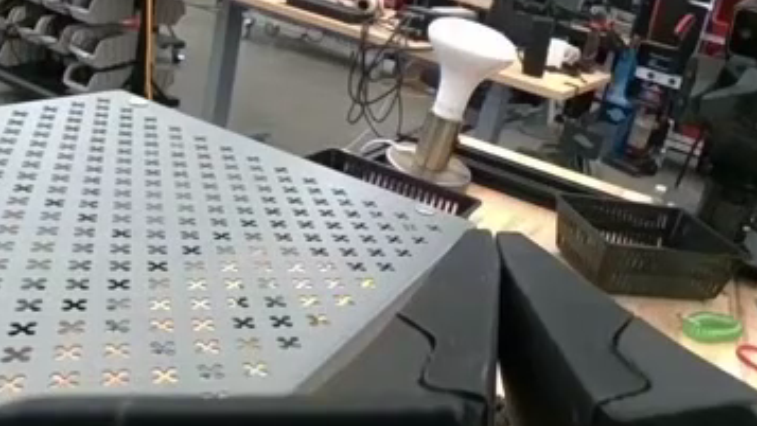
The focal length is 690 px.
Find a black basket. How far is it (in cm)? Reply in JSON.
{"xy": [637, 246], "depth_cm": 59.0}
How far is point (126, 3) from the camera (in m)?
2.774
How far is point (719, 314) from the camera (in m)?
0.601
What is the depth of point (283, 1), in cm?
229.6
